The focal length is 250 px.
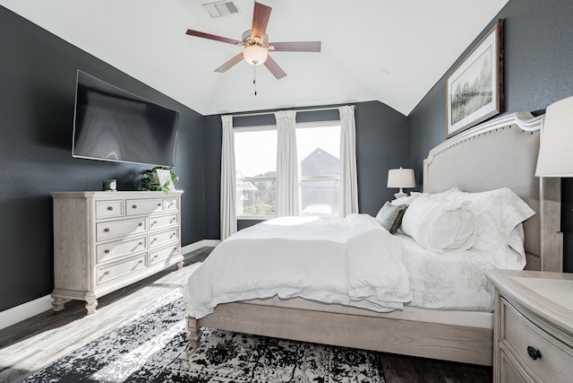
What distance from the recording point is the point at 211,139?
5.05 metres

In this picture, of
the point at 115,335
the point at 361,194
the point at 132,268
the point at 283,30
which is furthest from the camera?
the point at 361,194

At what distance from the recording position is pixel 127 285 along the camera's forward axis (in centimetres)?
285

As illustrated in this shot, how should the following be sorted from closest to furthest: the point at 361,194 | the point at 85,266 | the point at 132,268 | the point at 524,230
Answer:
the point at 524,230 < the point at 85,266 < the point at 132,268 < the point at 361,194

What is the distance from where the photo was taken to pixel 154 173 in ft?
11.0

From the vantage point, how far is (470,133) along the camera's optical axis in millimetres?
2092

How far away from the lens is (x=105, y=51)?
2.86 metres

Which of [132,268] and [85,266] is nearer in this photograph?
[85,266]

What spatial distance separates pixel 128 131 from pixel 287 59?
2572 mm

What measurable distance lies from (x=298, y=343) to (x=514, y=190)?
1.77 m

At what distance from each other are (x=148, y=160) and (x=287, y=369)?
9.40 feet

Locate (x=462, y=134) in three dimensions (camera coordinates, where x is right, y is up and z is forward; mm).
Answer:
(1605, 515, 2242)

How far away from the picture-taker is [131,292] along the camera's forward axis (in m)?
2.72

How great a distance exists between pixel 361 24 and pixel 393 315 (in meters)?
2.81

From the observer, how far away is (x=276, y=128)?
480 centimetres

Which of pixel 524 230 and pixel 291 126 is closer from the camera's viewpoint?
pixel 524 230

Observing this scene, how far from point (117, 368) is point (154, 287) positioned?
1.38 m

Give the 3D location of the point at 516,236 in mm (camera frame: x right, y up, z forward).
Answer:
(1363, -266, 1458)

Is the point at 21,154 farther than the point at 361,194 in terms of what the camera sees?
No

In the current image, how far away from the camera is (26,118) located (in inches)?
86.1

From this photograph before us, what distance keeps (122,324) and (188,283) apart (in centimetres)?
86

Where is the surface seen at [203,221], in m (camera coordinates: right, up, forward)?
(-1.68, -0.60, 4.99)

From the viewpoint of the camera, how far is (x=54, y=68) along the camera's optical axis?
2.40m
